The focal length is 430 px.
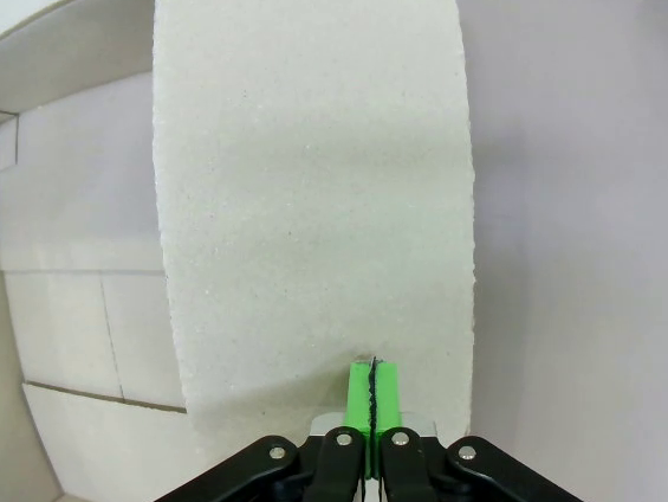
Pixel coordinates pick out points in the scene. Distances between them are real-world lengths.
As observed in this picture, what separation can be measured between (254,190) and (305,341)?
5.2 cm

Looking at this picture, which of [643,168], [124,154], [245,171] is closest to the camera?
[245,171]

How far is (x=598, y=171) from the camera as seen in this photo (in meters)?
0.194

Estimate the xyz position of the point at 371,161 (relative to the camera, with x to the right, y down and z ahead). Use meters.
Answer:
(0.012, -0.029, 0.137)

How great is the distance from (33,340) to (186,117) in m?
0.278

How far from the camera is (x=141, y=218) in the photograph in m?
0.248

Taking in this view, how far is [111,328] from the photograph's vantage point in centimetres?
26.4

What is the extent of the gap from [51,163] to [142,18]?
0.511 feet

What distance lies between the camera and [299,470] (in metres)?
0.092

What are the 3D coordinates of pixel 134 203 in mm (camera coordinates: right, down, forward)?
(-125, -31, 248)

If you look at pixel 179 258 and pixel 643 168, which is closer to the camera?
pixel 179 258

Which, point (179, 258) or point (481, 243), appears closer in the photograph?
point (179, 258)

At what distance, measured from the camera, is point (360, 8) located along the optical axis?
129 millimetres

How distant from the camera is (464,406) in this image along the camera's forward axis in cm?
15.3

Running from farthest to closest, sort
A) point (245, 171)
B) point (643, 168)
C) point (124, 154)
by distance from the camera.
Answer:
point (124, 154) > point (643, 168) > point (245, 171)

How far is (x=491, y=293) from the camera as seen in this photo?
21.4 cm

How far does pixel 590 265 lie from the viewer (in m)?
0.201

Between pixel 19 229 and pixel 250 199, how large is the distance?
262mm

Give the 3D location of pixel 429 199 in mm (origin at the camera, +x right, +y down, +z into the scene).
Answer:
(32, -17, 141)

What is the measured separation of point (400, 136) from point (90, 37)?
0.531 ft

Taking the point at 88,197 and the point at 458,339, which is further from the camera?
the point at 88,197

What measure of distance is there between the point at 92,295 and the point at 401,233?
229 millimetres

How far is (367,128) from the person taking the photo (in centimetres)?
13.5
